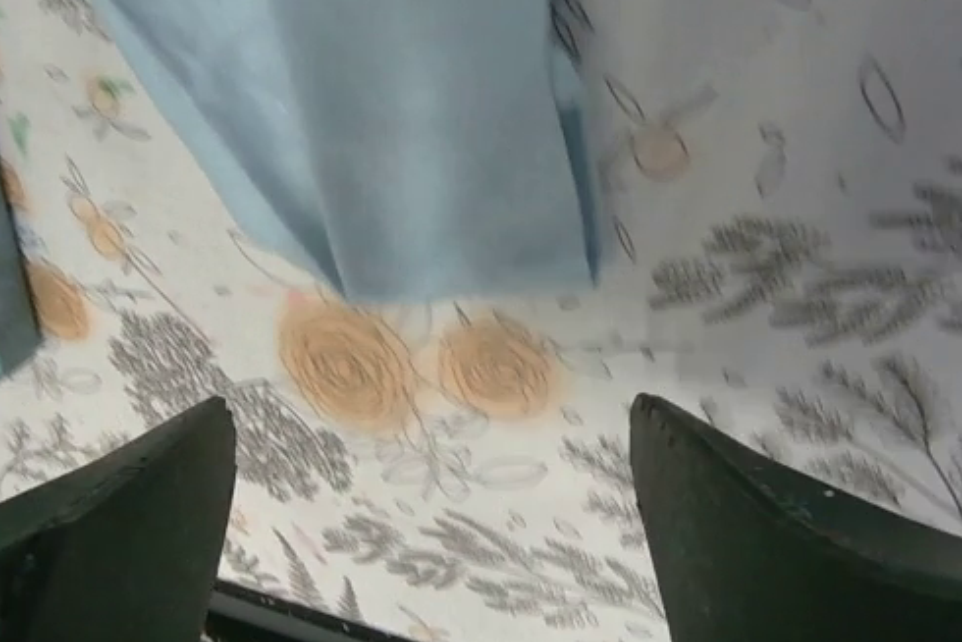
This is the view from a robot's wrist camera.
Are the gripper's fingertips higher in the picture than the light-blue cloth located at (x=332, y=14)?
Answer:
no
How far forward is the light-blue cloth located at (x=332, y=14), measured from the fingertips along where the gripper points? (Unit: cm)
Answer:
5.9
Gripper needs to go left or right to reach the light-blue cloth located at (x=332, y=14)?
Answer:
left
